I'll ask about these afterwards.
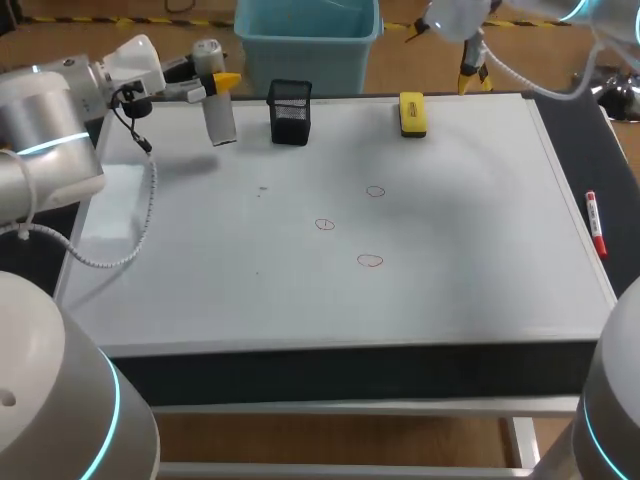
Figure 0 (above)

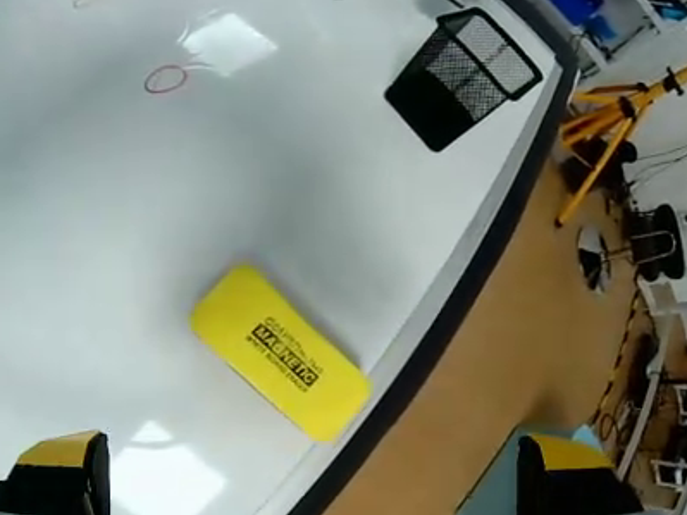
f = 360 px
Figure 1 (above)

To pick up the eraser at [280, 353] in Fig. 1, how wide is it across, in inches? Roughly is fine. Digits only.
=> 2
